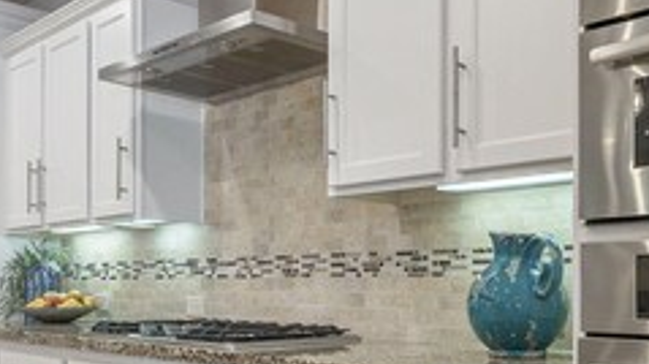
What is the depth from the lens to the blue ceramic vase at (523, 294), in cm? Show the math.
Opposite edges: (516, 232), (516, 357)
Real span across the line of sight ≈ 28.6 cm
Span in the image = 357 - 232 = 125 px
Focal length ≈ 790 px
Depth = focal length * real span / span in the image = 790 * 28.6 / 125 = 180.8 cm
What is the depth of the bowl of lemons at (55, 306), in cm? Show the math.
Opposite edges: (22, 308), (97, 305)
Real span across the line of sight ≈ 32.2 cm
Span in the image = sqrt((97 - 22)^2 + (308 - 305)^2) = 75 px
Depth = focal length * real span / span in the image = 790 * 32.2 / 75 = 339.2 cm
